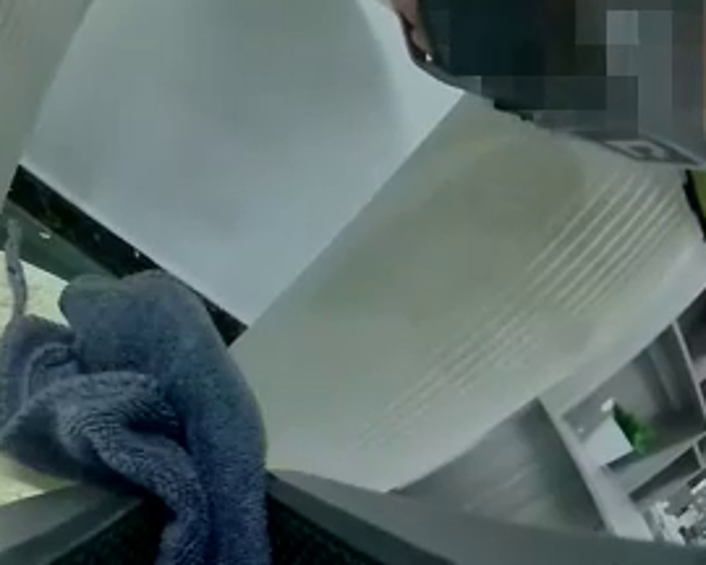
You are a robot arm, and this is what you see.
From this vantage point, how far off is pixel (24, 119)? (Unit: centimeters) 35.4 cm
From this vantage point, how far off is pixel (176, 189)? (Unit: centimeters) 70.9 cm
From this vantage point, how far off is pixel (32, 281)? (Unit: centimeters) 11.7 cm
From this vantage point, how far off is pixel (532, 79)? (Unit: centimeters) 15.7 cm
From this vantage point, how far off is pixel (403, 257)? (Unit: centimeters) 40.9 cm
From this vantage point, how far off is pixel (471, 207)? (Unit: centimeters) 37.2 cm
